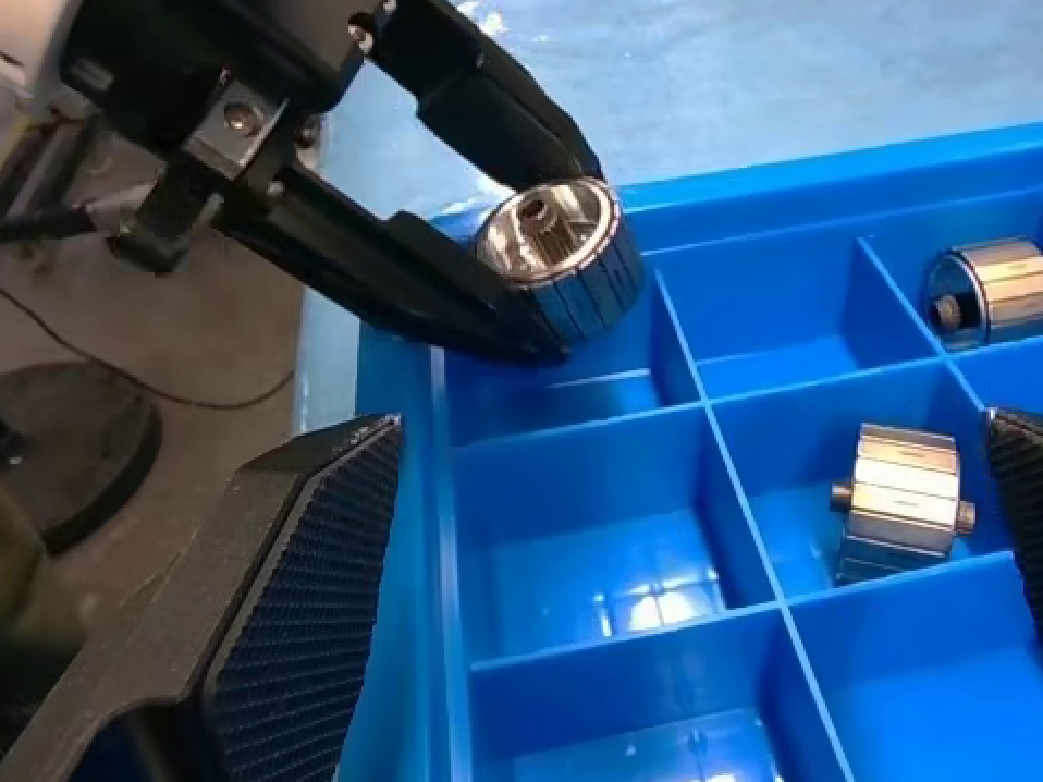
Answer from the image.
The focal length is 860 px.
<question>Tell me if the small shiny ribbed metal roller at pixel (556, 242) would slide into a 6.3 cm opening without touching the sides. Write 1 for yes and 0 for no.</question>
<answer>1</answer>
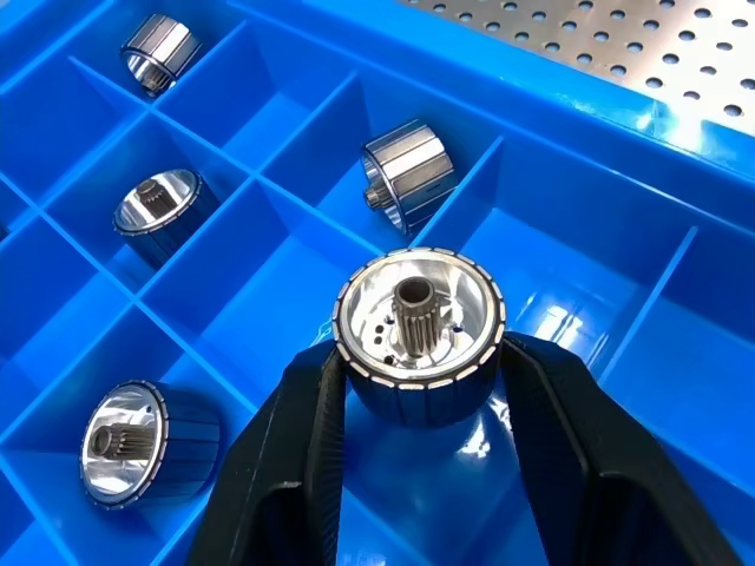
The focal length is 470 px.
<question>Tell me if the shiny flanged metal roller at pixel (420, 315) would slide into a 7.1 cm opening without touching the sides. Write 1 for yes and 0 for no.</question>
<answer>1</answer>
